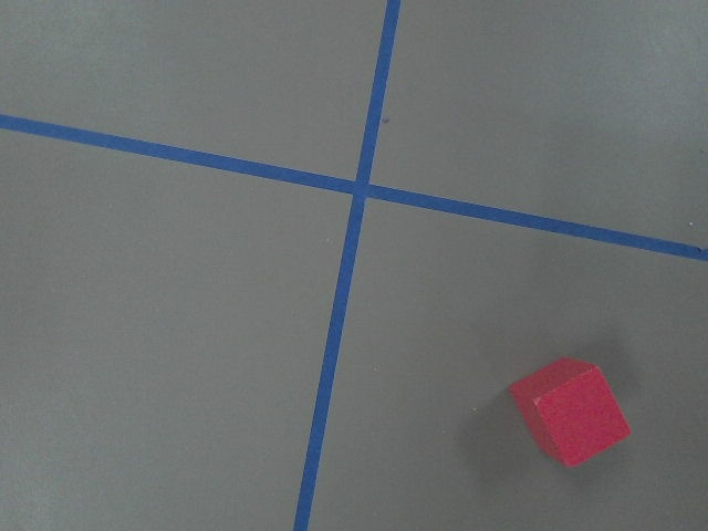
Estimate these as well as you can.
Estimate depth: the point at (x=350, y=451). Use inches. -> 14.9 in
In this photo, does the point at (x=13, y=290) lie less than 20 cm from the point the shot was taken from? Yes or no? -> no
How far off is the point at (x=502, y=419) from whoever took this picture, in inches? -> 15.2 in
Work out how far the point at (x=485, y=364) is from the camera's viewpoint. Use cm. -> 38.7 cm
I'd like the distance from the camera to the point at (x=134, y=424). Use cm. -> 37.0 cm
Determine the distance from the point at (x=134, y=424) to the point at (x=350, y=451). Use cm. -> 15.7 cm
